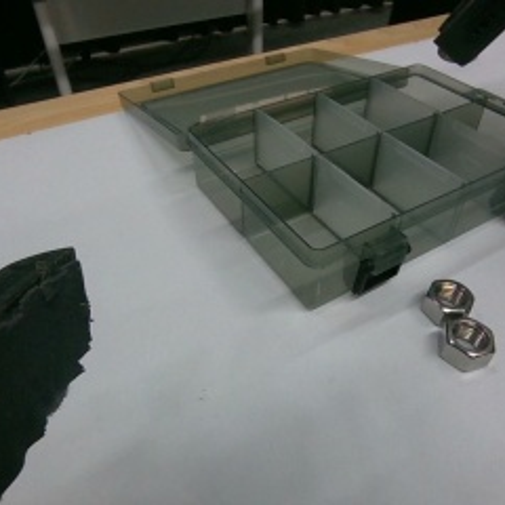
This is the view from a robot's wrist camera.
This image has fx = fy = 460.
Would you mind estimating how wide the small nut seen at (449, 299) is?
2.0 centimeters wide.
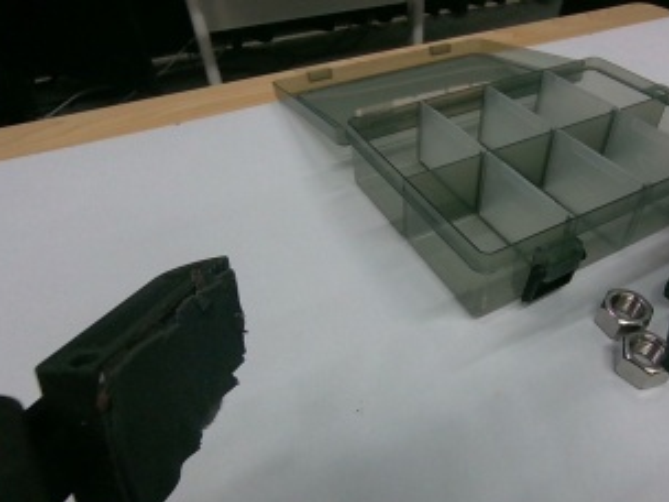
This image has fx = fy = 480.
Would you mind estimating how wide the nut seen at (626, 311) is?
2.3 centimeters wide.
